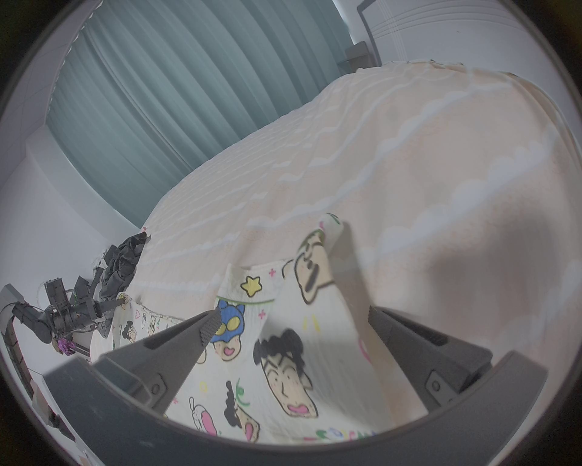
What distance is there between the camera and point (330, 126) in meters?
0.24

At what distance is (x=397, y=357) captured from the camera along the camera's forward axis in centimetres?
5.4

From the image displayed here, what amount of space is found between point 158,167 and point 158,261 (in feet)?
5.04

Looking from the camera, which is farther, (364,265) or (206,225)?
(206,225)

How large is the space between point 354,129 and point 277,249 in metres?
0.18

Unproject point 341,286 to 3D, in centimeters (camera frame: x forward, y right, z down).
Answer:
(10.7, 3.7, 3.9)

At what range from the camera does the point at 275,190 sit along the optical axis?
23.9 centimetres

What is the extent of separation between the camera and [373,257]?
0.10m

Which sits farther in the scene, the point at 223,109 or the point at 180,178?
the point at 180,178

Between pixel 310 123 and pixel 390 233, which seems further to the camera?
pixel 310 123

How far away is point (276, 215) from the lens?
19.8 cm

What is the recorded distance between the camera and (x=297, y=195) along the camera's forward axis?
19.8 centimetres

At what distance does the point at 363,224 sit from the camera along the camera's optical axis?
0.12 m

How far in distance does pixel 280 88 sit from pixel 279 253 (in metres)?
1.31

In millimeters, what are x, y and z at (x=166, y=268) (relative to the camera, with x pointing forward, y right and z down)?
(296, -281, 81)

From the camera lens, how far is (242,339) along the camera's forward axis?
119 mm

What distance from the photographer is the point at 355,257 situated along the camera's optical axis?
0.11m

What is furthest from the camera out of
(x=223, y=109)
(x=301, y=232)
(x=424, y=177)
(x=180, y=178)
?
(x=180, y=178)

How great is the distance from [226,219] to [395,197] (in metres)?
0.27

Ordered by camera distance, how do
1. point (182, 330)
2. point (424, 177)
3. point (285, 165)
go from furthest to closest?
1. point (285, 165)
2. point (424, 177)
3. point (182, 330)

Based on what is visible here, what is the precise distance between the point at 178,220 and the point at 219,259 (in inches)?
14.95

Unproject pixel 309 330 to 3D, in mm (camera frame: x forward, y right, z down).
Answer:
(77, 11, 53)

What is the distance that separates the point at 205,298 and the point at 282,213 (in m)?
0.15
